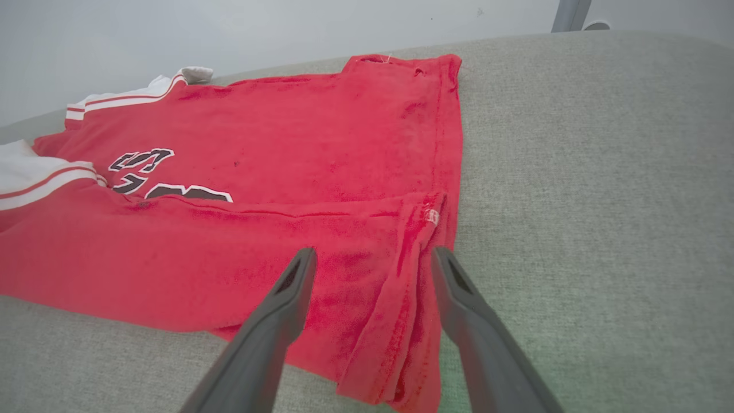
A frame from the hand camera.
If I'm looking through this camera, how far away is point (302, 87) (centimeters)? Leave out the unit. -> 25.0
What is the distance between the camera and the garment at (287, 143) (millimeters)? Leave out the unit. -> 211
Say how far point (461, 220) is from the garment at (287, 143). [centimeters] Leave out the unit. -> 13.6
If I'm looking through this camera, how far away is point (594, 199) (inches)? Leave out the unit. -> 6.1
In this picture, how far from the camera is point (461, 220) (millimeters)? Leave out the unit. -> 161
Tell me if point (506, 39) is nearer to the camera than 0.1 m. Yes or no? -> no
